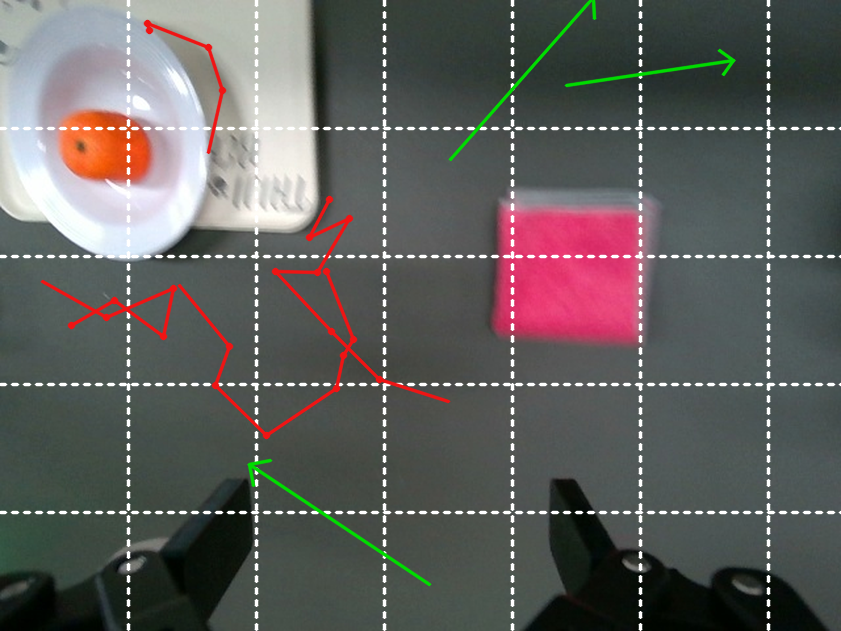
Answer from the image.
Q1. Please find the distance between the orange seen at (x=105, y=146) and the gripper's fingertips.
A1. 443 mm.

